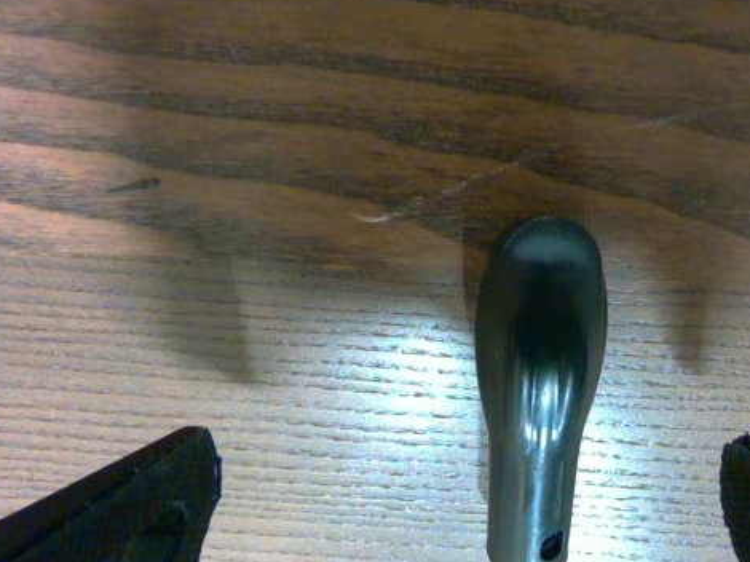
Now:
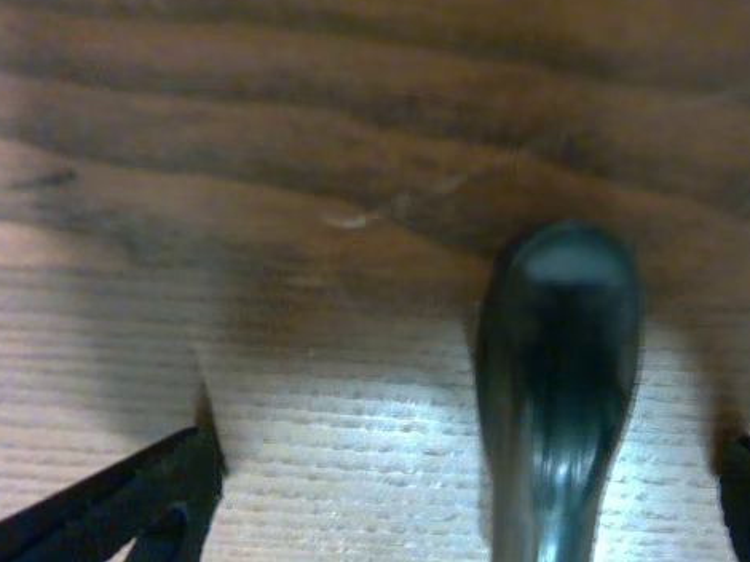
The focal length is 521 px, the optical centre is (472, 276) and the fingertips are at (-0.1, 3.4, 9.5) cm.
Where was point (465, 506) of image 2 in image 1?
[467, 464]
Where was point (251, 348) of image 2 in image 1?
[290, 324]
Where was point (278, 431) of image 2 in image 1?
[309, 396]
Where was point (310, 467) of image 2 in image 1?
[335, 428]
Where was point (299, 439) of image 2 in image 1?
[327, 404]
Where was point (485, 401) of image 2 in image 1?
[484, 370]
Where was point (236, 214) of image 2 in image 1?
[285, 213]
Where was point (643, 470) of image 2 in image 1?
[618, 431]
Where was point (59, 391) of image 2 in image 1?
[130, 362]
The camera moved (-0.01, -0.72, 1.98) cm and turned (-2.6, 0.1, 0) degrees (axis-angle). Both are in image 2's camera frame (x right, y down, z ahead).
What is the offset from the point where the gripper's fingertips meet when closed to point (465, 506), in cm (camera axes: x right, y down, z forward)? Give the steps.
Same point in image 1: (467, 464)
Lens distortion: small
Corrected for the turn = (467, 464) rotated by (2.6, -0.1, 0) degrees = (466, 438)
Disparity in y = 438 - 506 = -68 px
Pixels from centre = 438 - 276 = 162 px
Depth = (focal length · move down - pixels from centre · move ahead) / disparity = (521 · (-0.72) - 162 · 1.98) / (-68) = (-375.12 - 320.76) / (-68) = -695.88 / (-68) = 10.2 cm
Right of the camera = (x - centre x) · depth / focal length = (465 - 472) · 10.2 / 521 = -0.1 cm
Down from the camera = (y - centre y) · depth / focal length = (506 - 276) · 10.2 / 521 = 4.5 cm
From the fingertips = (right, down, depth) - fingertips = (-0.1, 4.5, 10.2) - (-0.1, 3.4, 9.5) = (0.0, 1.1, 0.7) cm
Would closing now pinch that exact spot? maybe
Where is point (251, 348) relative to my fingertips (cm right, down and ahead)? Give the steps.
Same point in image 1: (290, 324)
Lens distortion: small
Corrected for the turn = (290, 324) rotated by (2.6, -0.1, 0) degrees = (290, 300)
Disparity in y = 300 - 348 = -48 px
Pixels from centre = 300 - 276 = 24 px
Depth = (focal length · move down - pixels from centre · move ahead) / disparity = (521 · (-0.72) - 24 · 1.98) / (-48) = (-375.12 - 47.52) / (-48) = -422.64 / (-48) = 8.8 cm
Right of the camera = (x - centre x) · depth / focal length = (251 - 472) · 8.8 / 521 = -3.7 cm
Down from the camera = (y - centre y) · depth / focal length = (348 - 276) · 8.8 / 521 = 1.2 cm
From the fingertips = (right, down, depth) - fingertips = (-3.7, 1.2, 8.8) - (-0.1, 3.4, 9.5) = (-3.6, -2.2, -0.7) cm
Would closing now pinch that exact spot? no
